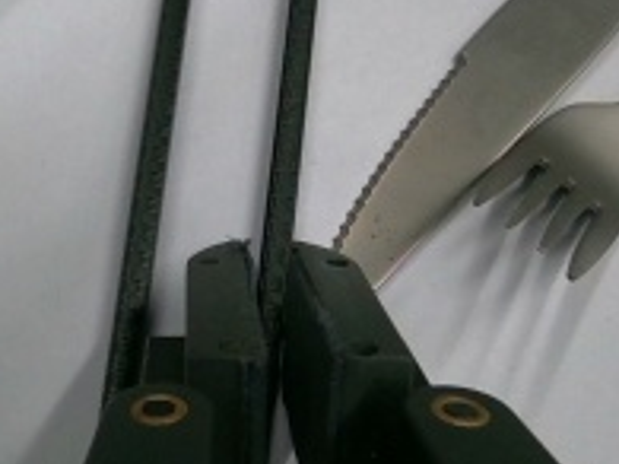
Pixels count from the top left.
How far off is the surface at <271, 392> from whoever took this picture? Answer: roughly 0.093 meters
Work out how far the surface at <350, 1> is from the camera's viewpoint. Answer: roughly 0.150 meters
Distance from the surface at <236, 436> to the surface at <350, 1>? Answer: roughly 0.104 meters
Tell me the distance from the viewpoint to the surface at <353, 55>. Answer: roughly 0.144 meters
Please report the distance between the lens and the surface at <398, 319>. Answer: roughly 0.121 meters
